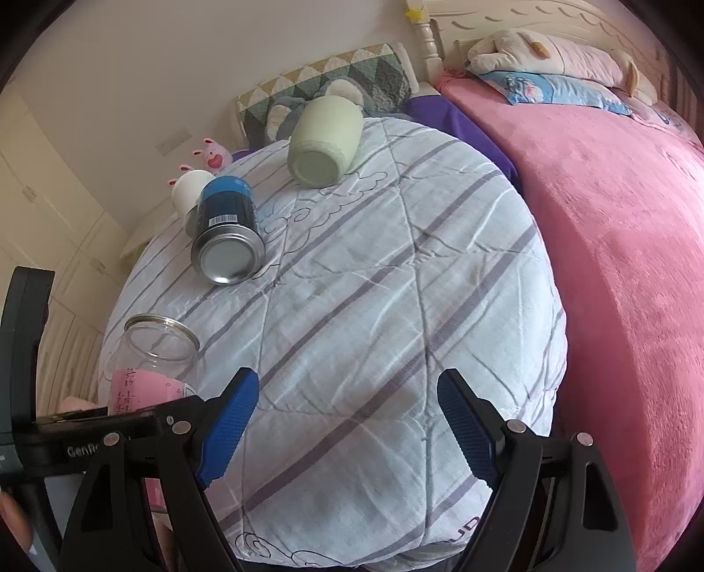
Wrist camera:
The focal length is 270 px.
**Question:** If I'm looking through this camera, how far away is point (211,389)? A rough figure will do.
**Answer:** about 17 cm

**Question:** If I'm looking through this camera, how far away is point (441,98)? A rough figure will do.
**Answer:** about 66 cm

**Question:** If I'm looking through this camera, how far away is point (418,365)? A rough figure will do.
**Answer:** about 14 cm

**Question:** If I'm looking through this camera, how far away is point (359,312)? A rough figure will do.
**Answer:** about 16 cm

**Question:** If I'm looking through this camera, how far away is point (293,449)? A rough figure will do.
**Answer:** about 13 cm

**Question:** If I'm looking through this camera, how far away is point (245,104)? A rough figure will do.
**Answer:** about 82 cm

